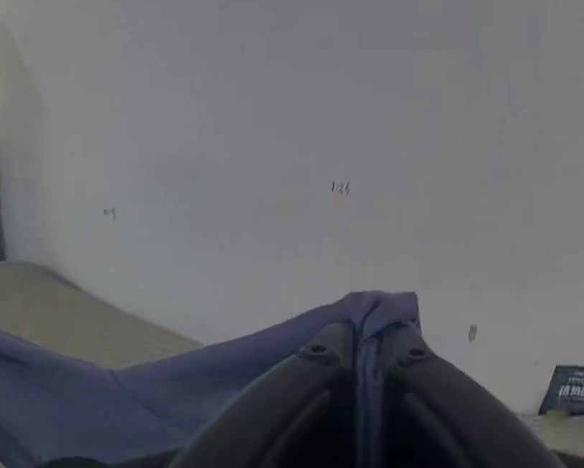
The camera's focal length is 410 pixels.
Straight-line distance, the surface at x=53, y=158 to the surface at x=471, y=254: 1196 millimeters.
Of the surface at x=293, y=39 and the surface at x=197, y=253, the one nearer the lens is the surface at x=293, y=39.
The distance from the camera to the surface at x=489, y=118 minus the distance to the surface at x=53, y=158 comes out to -432 millimeters.
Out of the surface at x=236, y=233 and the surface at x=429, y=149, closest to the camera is the surface at x=429, y=149.
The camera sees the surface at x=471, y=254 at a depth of 795 millimeters.
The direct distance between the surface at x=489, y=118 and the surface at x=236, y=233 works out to 616 millimeters.
